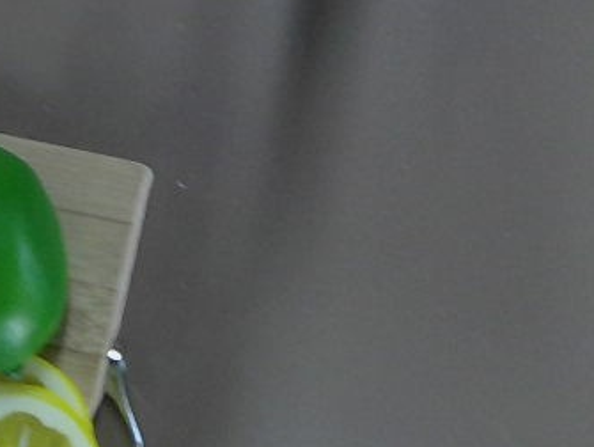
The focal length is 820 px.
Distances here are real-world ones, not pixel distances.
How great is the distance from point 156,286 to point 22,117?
0.249ft

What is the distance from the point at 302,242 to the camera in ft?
0.94

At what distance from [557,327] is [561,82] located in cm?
8.4

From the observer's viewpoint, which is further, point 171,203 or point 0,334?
point 171,203

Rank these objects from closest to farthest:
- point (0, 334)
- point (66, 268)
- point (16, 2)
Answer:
point (0, 334)
point (66, 268)
point (16, 2)

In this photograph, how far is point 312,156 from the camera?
0.29m

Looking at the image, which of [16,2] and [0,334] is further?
[16,2]

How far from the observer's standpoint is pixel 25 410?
24.9 cm

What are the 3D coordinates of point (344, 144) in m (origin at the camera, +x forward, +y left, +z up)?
(0.287, -0.016, 0.028)

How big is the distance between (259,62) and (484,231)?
0.317 feet

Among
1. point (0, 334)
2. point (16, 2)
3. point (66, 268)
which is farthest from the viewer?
point (16, 2)

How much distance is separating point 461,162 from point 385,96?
0.113 ft

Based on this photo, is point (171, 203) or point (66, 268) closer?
point (66, 268)

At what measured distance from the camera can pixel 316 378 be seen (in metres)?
0.29

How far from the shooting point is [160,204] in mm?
282

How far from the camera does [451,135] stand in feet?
0.95

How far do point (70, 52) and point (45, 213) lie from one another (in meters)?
0.07

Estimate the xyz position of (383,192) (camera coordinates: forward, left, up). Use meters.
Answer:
(0.288, -0.030, 0.011)

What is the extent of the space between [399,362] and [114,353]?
0.318ft

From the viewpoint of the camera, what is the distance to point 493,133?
29.0 centimetres

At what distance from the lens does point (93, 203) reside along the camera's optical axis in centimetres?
26.5

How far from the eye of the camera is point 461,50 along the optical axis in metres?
0.29

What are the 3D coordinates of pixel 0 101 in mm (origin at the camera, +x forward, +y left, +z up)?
(278, 104, 43)
